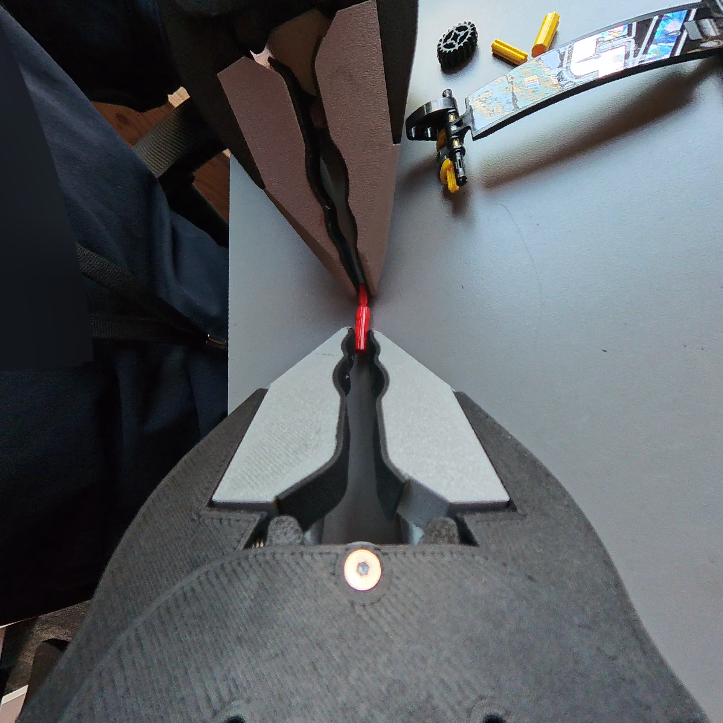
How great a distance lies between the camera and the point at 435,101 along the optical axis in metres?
0.144

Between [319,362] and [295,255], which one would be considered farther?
[295,255]

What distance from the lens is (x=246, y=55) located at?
0.384 ft

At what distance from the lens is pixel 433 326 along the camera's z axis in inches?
5.58

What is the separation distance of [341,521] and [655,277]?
15.7 centimetres

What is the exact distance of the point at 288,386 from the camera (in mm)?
97

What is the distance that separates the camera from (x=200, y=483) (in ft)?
0.221

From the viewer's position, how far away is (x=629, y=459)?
0.327 feet

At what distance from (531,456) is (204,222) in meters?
0.509

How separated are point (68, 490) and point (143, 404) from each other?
0.058 metres

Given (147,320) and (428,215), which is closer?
(428,215)

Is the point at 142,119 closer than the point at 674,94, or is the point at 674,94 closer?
the point at 674,94

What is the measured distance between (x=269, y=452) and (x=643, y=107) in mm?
188

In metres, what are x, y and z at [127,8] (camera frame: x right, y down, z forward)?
(-0.181, -0.272, 0.234)

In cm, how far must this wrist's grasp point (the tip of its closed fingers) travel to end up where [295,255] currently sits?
8.1

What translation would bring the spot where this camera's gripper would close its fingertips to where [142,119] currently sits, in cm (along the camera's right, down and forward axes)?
(-46.5, -50.1, 49.3)

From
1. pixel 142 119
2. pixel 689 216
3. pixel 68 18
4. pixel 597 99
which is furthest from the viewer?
pixel 142 119

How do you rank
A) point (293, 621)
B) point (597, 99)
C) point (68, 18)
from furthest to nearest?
point (68, 18)
point (597, 99)
point (293, 621)

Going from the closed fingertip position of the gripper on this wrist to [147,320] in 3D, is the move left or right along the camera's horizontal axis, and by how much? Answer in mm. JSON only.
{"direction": "left", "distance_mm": 141}

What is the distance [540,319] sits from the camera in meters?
0.121

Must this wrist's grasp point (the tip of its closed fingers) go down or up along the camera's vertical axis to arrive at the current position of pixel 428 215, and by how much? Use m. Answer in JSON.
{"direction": "up", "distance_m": 0.061}

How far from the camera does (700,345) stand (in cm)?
9.8

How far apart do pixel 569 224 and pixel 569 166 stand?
0.028m

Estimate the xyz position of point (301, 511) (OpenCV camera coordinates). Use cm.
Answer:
(-1.3, 3.3, 6.7)

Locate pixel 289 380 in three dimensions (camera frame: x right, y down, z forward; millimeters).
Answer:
(-24, 6, 100)

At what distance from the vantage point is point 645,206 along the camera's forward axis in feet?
0.371
